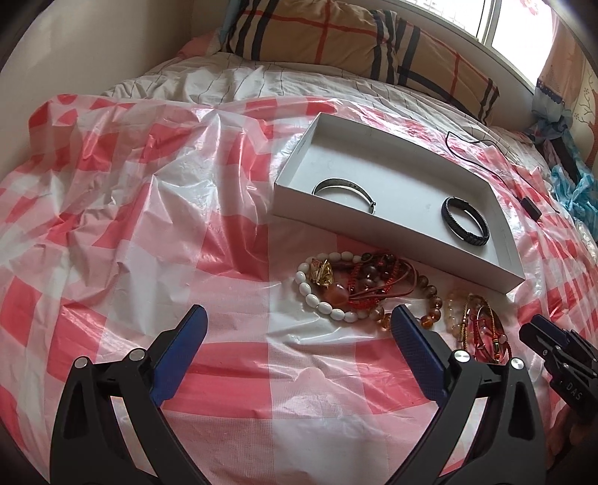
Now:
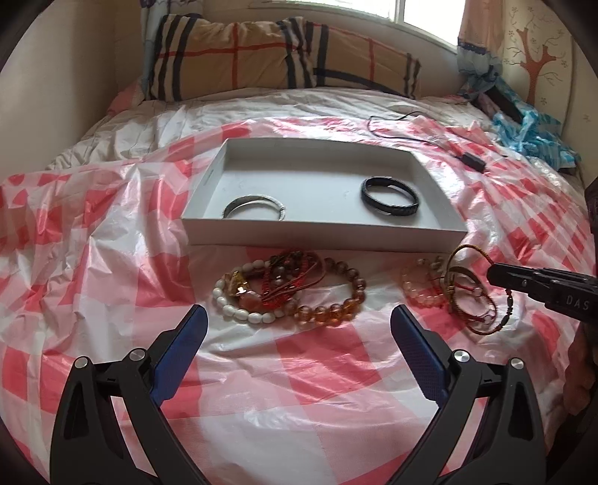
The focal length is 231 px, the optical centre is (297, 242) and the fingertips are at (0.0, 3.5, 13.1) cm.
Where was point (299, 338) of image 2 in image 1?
[377, 344]
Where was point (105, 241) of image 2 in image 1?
[170, 184]
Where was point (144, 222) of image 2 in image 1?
[220, 175]
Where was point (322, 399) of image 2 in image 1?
[390, 410]
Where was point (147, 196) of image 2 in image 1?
[227, 146]
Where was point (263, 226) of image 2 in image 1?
[358, 217]
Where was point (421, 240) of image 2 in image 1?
[486, 274]
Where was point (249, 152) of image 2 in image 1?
[338, 132]
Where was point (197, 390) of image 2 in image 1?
[266, 384]
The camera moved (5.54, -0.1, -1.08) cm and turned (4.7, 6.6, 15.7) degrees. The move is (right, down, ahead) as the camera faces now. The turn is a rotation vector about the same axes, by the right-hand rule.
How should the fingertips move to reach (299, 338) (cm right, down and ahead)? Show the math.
Same point in image 1: (377, 344)
Lens distortion: too large to triangulate
Estimated depth ≈ 15.1 cm
Right of the camera ≈ 0.1 cm
Down from the camera ≈ 6.7 cm
From the fingertips = (right, down, depth) − fingertips = (0.1, 6.7, 15.1) − (0.0, 3.5, 13.1) = (0.1, 3.2, 2.0) cm
Between the fingers? no
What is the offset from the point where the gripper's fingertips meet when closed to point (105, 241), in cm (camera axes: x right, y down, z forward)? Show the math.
Same point in image 1: (170, 184)
Lens distortion: too large to triangulate
Estimated depth ≈ 16.8 cm
Right of the camera ≈ -18.8 cm
Down from the camera ≈ -0.2 cm
From the fingertips = (right, down, depth) − fingertips = (-18.8, -0.2, 16.8) − (0.0, 3.5, 13.1) = (-18.8, -3.7, 3.7) cm
Between the fingers? no
